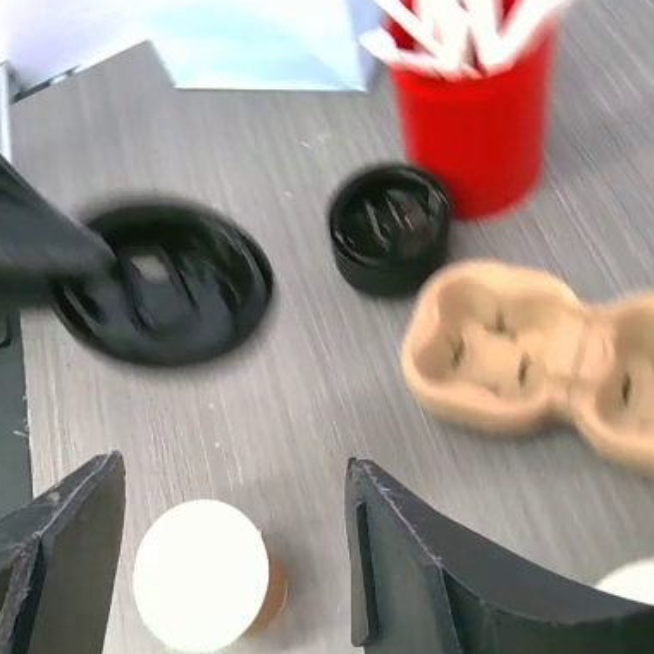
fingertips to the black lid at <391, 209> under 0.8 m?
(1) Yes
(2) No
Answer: 1
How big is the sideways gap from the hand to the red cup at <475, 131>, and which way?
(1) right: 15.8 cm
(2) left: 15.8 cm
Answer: 1
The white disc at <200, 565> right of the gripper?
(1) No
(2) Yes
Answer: 1
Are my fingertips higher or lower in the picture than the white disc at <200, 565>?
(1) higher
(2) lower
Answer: 1
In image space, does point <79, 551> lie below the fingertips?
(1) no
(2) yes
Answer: 2
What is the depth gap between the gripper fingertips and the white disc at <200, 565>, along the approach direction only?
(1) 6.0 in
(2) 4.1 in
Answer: 2
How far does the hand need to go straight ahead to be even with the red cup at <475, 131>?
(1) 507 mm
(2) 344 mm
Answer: 2
